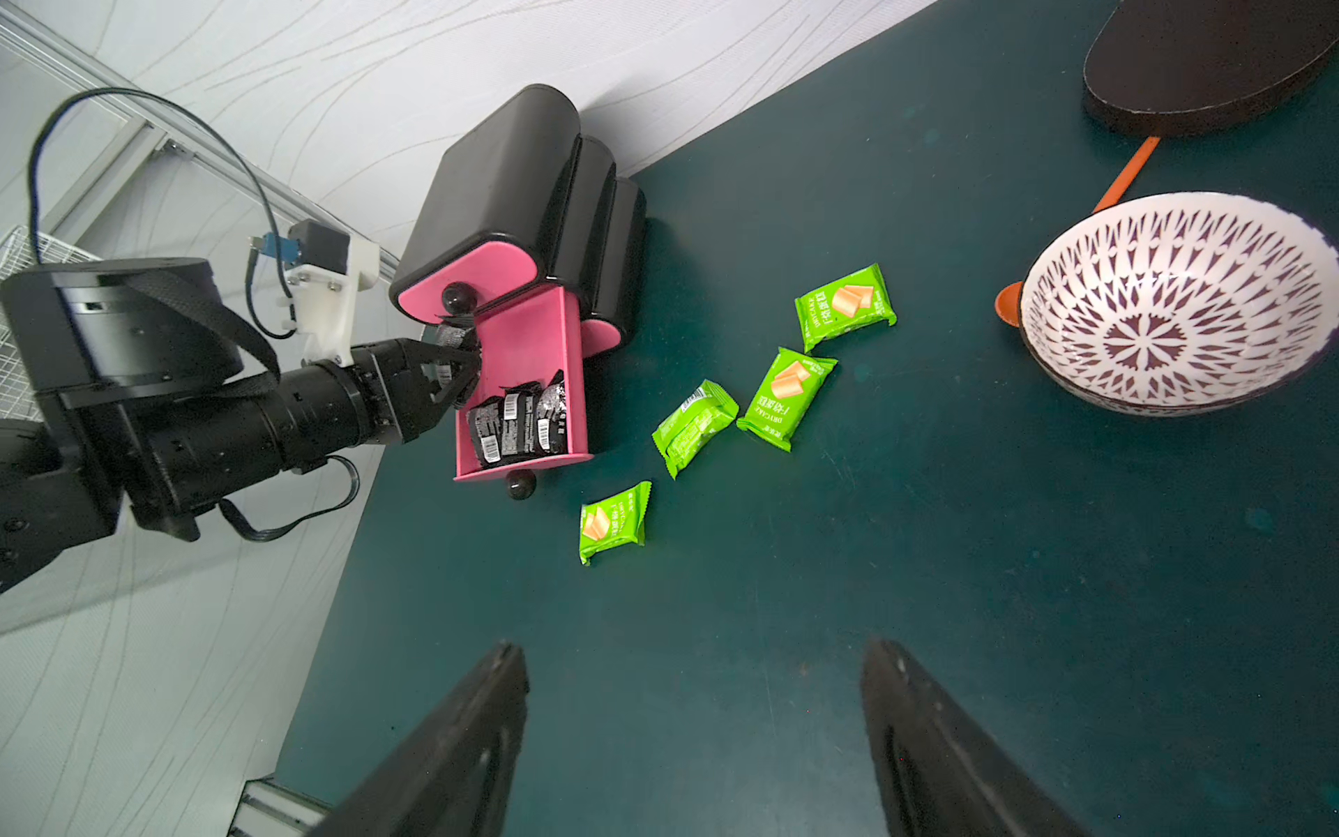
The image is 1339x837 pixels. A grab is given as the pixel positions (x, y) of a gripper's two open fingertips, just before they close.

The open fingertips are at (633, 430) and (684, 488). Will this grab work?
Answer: No

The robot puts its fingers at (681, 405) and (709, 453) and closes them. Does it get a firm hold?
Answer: Yes

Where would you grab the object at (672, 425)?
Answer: [[680, 397], [718, 454]]

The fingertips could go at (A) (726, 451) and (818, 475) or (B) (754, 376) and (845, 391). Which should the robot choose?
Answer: B

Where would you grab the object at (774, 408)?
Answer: [[757, 385], [821, 412]]

